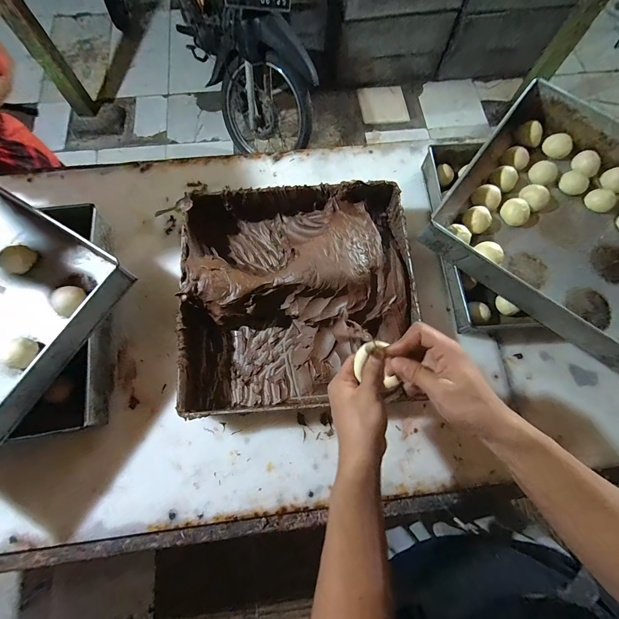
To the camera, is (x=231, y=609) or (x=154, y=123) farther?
(x=154, y=123)

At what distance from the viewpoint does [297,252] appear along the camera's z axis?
0.56 meters

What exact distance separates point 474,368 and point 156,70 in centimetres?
260.8

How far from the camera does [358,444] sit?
35.0 centimetres

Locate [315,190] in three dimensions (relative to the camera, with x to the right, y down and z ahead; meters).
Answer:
(0.012, -0.228, 0.588)

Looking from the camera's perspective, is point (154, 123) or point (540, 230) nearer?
point (540, 230)

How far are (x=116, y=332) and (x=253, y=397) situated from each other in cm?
29.4

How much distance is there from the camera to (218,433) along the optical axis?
54.1 centimetres

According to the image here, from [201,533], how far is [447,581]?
374 mm

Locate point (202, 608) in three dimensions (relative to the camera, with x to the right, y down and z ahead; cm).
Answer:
(-41.6, 116.3, 119.8)

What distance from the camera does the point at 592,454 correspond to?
1.790ft

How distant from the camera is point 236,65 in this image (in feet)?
4.88

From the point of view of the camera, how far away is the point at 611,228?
613 mm

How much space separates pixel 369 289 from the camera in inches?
21.32

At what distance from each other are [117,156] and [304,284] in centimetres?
188.3

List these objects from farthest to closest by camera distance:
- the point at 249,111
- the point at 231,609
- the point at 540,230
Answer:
the point at 249,111 → the point at 231,609 → the point at 540,230

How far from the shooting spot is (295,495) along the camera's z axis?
20.55 inches

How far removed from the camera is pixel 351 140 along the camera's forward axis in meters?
1.97

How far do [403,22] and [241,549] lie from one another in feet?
9.03

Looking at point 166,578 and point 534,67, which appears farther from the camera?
point 534,67

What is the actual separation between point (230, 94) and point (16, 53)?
1.39 meters

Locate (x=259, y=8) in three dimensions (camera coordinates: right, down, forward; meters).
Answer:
(-0.207, -1.235, 1.266)

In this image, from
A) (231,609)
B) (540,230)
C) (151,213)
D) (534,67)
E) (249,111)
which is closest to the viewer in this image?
(540,230)
